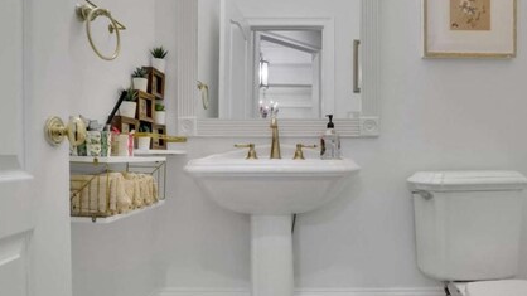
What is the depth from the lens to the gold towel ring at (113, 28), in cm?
110.4
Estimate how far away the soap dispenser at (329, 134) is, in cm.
160.7
